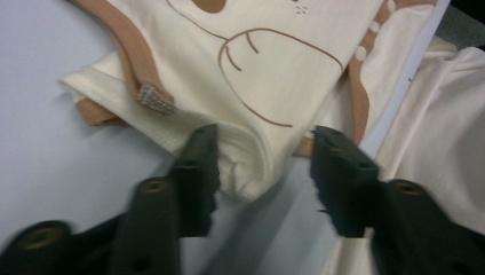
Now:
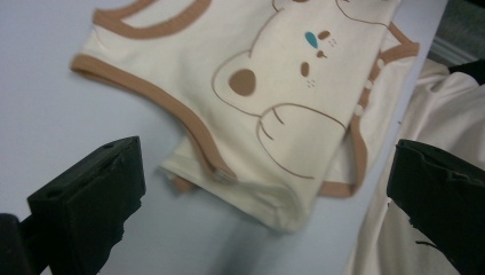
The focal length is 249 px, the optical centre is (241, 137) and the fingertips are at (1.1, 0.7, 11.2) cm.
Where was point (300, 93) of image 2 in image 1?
[285, 19]
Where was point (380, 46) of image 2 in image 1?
out of view
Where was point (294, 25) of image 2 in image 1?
out of view
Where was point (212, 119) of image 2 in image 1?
[155, 31]
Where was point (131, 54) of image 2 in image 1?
out of view
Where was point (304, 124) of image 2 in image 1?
[287, 56]
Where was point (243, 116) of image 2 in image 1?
[202, 34]
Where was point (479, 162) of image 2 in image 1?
out of view
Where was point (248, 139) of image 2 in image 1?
[204, 63]
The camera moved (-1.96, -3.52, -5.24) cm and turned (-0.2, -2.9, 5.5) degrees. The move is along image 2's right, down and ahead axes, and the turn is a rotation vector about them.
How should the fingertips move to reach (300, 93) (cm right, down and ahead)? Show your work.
In image 1: (285, 19)
Lens distortion: small
Without the rotation = (285, 19) rotated by (0.2, 2.9, -5.5) degrees = (286, 13)
Parallax in y = 13 − 93 = -80 px
Pixels from centre = 13 − 137 = -124 px
Depth = (focal length × move down − pixels from centre × move ahead) ÷ parallax = (249 × (-3.52) − (-124) × (-5.24)) ÷ (-80) = (-876.48 − 649.76) ÷ (-80) = -1526.24 ÷ (-80) = 19.1 cm
Right of the camera = (x − centre x) × depth ÷ focal length = (300 − 241) × 19.1 ÷ 249 = 4.5 cm
Down from the camera = (y − centre y) × depth ÷ focal length = (93 − 137) × 19.1 ÷ 249 = -3.4 cm
From the fingertips = (right, down, depth) − fingertips = (4.5, -3.4, 19.1) − (1.1, 0.7, 11.2) = (3.4, -4.1, 7.9) cm
Between the fingers? no
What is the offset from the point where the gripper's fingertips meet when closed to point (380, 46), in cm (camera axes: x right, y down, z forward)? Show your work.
In image 1: out of view, so can't triangulate
Estimated depth ≈ 21.3 cm
Right of the camera ≈ 12.0 cm
Down from the camera ≈ -7.9 cm
From the fingertips = (right, down, depth) − fingertips = (12.0, -7.9, 21.3) − (1.1, 0.7, 11.2) = (10.9, -8.6, 10.1) cm
Between the fingers? no
